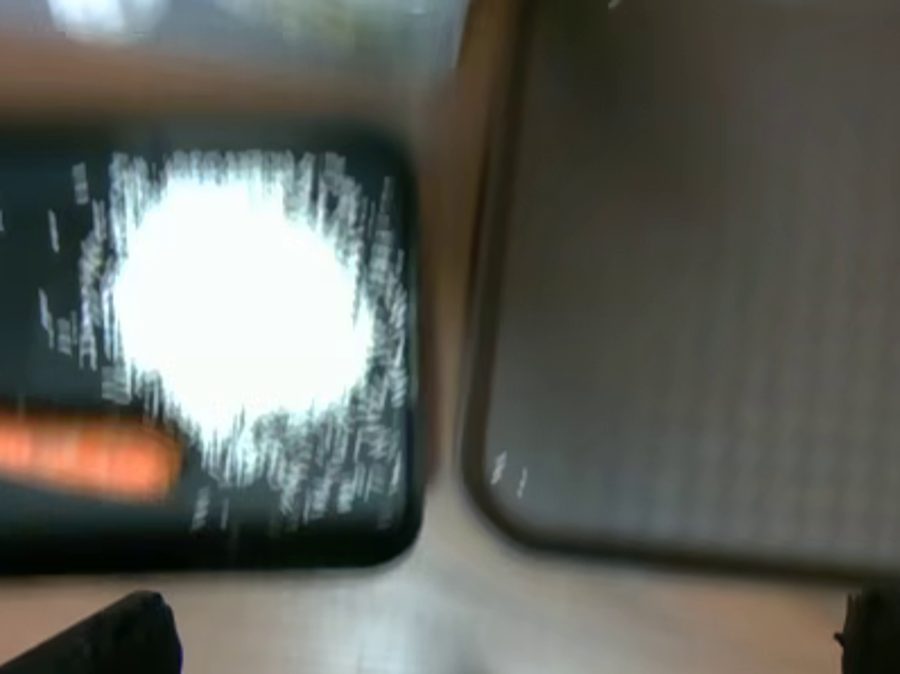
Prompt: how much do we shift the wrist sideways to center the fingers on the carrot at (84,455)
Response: Close to 17.4 centimeters left.

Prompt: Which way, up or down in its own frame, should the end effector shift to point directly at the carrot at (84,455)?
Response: It's down in the gripper's frame.

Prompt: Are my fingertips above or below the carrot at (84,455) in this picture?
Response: The fingertips appear below the carrot at (84,455) in the picture.

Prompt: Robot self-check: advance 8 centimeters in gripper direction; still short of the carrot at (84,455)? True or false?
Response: True.

